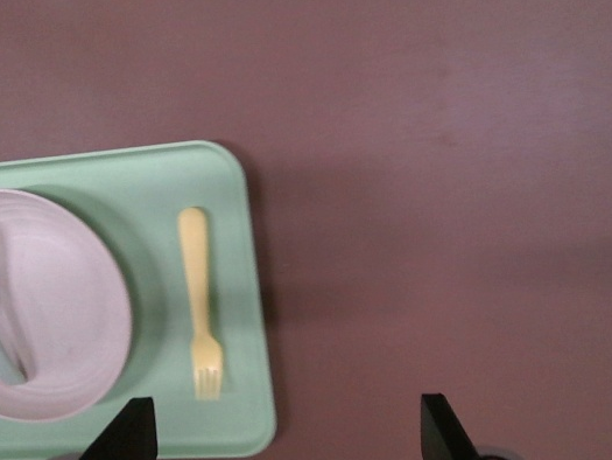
How long would a straight line from the spot at pixel (64, 7) to the spot at pixel (50, 367) be, in cm? Reply in plain English.
Answer:
Going straight from the spot at pixel (64, 7) to the spot at pixel (50, 367) covers 29.6 centimetres.
Quick sanity check: the spot at pixel (192, 84) more than 46 centimetres out from the camera? Return a boolean.
Answer:
false
Please tell me the depth of the spot at pixel (64, 7) as seen from the camera. Measure in cm. Reply in plain English.
Answer:
The camera depth at the spot at pixel (64, 7) is 34.3 centimetres.
